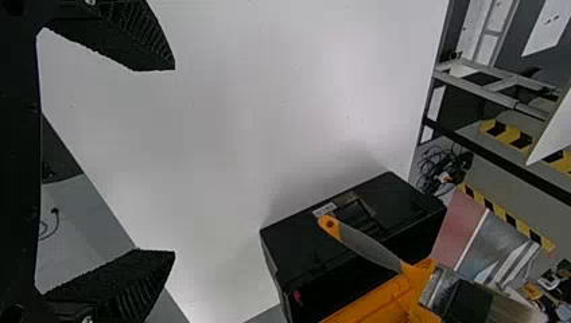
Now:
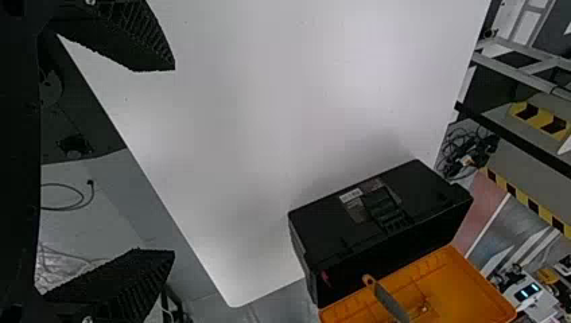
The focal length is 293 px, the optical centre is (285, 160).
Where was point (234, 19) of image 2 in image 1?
[188, 23]
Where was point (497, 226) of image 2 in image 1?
[478, 243]
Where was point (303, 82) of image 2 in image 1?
[266, 91]
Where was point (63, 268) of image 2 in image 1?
hidden
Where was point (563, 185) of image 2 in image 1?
[536, 197]
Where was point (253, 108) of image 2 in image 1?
[214, 117]
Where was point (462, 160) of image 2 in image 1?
[440, 177]
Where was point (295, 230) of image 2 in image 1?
[267, 249]
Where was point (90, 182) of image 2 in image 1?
[55, 210]
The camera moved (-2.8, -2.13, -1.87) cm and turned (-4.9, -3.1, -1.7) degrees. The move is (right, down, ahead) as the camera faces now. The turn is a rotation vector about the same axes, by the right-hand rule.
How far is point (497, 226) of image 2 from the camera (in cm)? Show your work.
In image 1: (478, 243)
Lens distortion: small
Corrected for the turn = (478, 243) rotated by (4.9, 3.1, 1.7) degrees = (495, 225)
Disparity in x = 495 − 497 = -2 px, too small to triangulate
Estimated depth ≈ 379.8 cm
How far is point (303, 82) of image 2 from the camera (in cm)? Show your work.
In image 1: (266, 91)
Lens distortion: small
Corrected for the turn = (266, 91) rotated by (4.9, 3.1, 1.7) degrees = (284, 64)
Disparity in x = 284 − 303 = -19 px
Pixels from centre = 284 − 285 = -1 px
Depth = (focal length × move right − pixels from centre × move ahead) ÷ disparity = (293 × (-2.8) − (-1) × (-1.87)) ÷ (-19) = (-820.4 − 1.87) ÷ (-19) = -822.27 ÷ (-19) = 43.3 cm
